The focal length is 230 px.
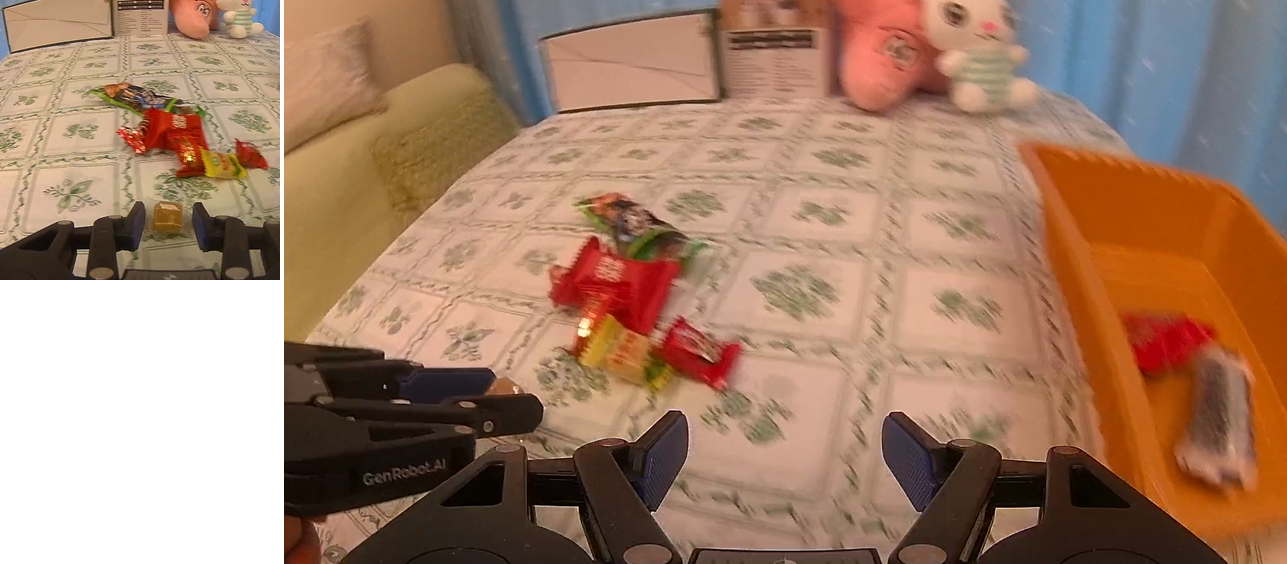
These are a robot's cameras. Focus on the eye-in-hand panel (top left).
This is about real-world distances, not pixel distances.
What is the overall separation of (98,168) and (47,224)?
0.07 m

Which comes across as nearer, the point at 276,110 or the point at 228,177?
the point at 228,177

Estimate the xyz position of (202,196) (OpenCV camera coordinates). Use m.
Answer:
(0.052, 0.048, 0.185)

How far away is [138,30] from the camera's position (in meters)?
0.52

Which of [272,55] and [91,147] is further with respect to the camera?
[272,55]

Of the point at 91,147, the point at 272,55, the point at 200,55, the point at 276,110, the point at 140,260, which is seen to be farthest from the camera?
the point at 272,55

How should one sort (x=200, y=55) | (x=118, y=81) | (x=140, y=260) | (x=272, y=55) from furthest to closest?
1. (x=272, y=55)
2. (x=200, y=55)
3. (x=118, y=81)
4. (x=140, y=260)

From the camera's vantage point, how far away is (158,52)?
0.42 meters

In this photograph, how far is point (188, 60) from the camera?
387 millimetres

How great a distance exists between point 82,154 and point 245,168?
0.16m

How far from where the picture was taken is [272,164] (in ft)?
0.68

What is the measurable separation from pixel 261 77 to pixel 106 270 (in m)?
0.40

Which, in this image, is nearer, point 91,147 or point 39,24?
point 91,147

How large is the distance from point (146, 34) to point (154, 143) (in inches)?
16.18

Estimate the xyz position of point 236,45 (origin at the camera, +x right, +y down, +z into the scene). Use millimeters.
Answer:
(220, -227, 480)

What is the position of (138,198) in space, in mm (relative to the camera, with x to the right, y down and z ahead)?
(-2, 48, 188)

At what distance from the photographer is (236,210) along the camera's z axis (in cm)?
17.2

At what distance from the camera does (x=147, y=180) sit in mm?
203

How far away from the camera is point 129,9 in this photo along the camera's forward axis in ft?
1.61

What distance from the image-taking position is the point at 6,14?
43.2 centimetres

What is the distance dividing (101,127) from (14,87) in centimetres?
20.6

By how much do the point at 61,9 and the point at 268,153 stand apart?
1.673ft

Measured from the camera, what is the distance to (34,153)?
0.765 feet
